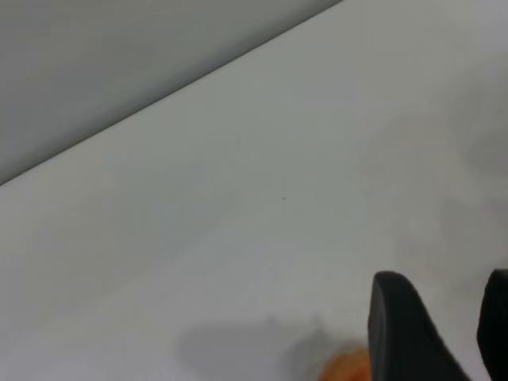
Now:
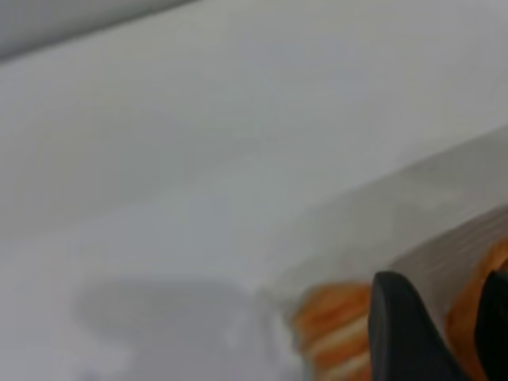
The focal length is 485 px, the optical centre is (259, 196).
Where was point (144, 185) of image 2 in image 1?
[153, 275]
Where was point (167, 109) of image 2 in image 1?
[166, 198]
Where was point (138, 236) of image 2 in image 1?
[153, 327]
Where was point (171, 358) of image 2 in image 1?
out of view
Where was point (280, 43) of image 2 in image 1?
[266, 112]
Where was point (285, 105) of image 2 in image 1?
[278, 172]
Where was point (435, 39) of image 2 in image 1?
[421, 77]
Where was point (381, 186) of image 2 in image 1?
[387, 237]
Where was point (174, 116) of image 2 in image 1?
[174, 203]
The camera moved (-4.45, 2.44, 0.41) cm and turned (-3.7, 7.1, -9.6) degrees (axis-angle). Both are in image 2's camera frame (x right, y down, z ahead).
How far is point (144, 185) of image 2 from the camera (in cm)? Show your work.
Match in image 1: (153, 275)
Lens distortion: small
Corrected for the turn = (153, 275) rotated by (3.7, -7.1, 9.6) degrees = (80, 221)
Shift in x = 80 − 144 = -64 px
Pixels from centre = 80 − 259 = -179 px
Depth = (focal length × move right − pixels from centre × move ahead) ÷ shift = (485 × (-4.45) − (-179) × 0.41) ÷ (-64) = (-2158.25 − (-73.39)) ÷ (-64) = -2084.86 ÷ (-64) = 32.6 cm
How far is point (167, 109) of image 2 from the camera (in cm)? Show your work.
Match in image 1: (166, 198)
Lens distortion: small
Corrected for the turn = (166, 198) rotated by (3.7, -7.1, 9.6) degrees = (105, 145)
Shift in x = 105 − 167 = -62 px
Pixels from centre = 105 − 259 = -154 px
Depth = (focal length × move right − pixels from centre × move ahead) ÷ shift = (485 × (-4.45) − (-154) × 0.41) ÷ (-62) = (-2158.25 − (-63.14)) ÷ (-62) = -2095.11 ÷ (-62) = 33.8 cm
